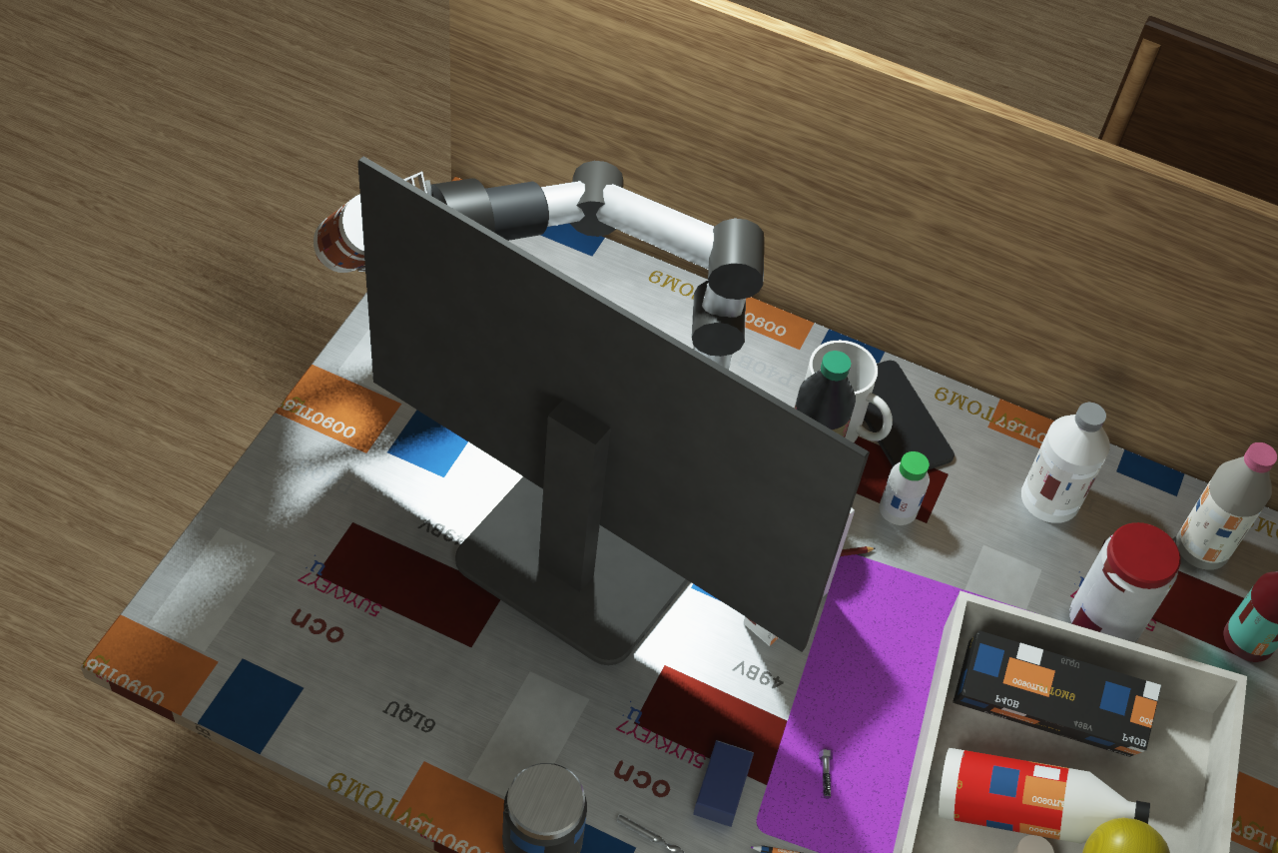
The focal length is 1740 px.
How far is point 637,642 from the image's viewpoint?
71.45 inches

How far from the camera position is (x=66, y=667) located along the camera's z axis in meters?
2.764

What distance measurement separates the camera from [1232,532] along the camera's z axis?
1873 millimetres

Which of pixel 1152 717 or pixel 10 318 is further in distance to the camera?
pixel 10 318

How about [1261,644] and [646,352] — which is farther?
[1261,644]

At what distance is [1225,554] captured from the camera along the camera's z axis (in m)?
1.912

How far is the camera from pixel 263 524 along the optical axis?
6.139 feet

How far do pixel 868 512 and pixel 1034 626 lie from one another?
0.783 ft

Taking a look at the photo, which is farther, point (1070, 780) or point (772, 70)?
point (772, 70)

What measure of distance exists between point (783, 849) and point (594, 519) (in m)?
0.372

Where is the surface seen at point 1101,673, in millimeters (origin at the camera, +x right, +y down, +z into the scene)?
(464, 248, 1745)

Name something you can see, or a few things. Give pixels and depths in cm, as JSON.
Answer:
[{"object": "monitor", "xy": [598, 437], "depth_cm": 163.0}, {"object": "phone", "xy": [906, 420], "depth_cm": 201.4}]

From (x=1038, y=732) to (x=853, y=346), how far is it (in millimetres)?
467

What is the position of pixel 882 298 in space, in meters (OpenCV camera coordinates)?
(0.284, -0.150, 2.031)

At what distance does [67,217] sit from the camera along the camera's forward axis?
3.315 metres

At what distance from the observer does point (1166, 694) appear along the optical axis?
1.823 meters

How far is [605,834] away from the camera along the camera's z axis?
5.564ft

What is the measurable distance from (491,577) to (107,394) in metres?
1.482
